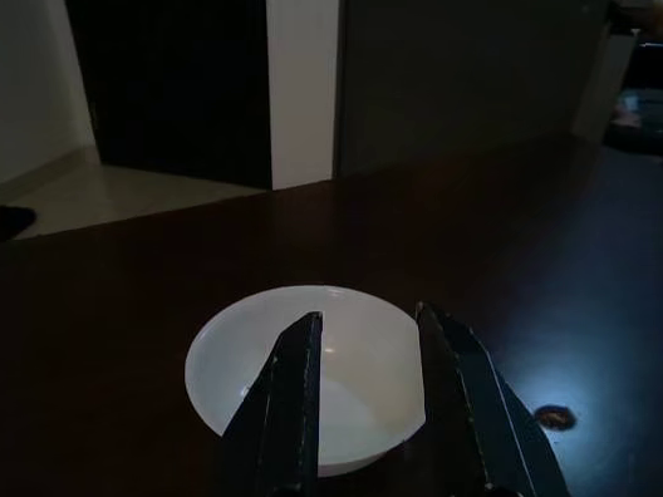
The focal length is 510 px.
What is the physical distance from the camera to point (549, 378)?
14.05 inches

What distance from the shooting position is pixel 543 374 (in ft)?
1.183

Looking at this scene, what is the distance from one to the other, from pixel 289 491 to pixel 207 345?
0.264 metres

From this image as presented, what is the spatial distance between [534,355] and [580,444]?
81 mm

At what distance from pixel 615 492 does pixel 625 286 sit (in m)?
0.244

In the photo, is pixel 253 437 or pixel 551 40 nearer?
pixel 253 437

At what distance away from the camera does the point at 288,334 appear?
9.9 cm

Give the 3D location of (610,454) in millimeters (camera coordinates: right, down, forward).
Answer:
(167, 123, 301)

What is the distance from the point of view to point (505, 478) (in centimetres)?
6.6

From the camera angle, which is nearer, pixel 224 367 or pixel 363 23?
pixel 224 367

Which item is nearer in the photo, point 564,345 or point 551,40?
point 564,345

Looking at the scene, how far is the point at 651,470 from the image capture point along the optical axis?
292mm

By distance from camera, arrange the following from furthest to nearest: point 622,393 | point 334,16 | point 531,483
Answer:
point 334,16
point 622,393
point 531,483

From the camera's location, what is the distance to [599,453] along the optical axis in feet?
0.991

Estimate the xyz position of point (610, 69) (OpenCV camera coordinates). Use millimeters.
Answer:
(518, -331, 953)

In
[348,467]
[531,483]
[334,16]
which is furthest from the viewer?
[334,16]

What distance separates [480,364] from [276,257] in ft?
1.366

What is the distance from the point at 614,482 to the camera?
0.285 metres

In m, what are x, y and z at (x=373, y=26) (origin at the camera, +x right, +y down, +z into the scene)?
(0.078, -0.411, 0.953)

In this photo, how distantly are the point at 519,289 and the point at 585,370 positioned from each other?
0.349ft

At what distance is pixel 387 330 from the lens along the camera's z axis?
346 millimetres

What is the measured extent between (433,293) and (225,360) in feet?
0.668

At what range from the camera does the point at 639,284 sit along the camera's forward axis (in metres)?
0.473
